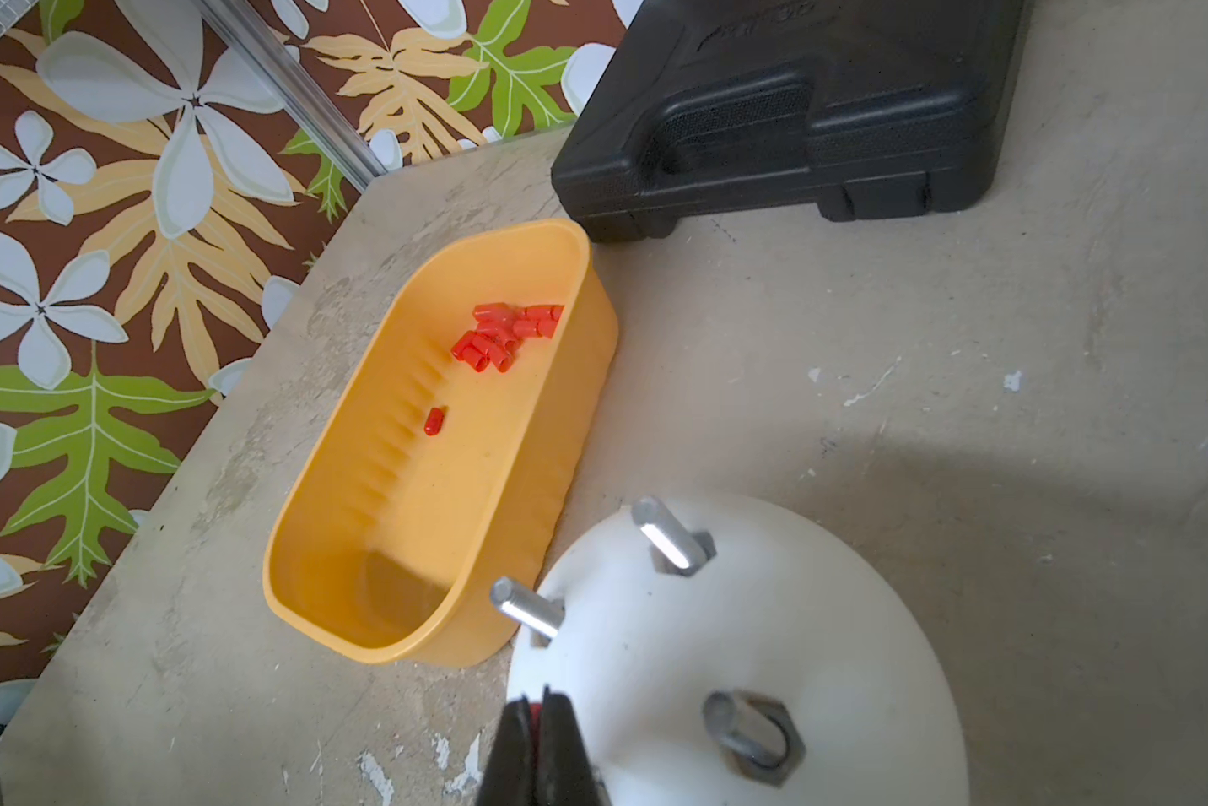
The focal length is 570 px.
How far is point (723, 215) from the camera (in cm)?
35.4
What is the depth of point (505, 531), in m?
0.255
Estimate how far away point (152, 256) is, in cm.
64.1
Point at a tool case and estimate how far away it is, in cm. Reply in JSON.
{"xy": [810, 74], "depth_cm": 27.7}
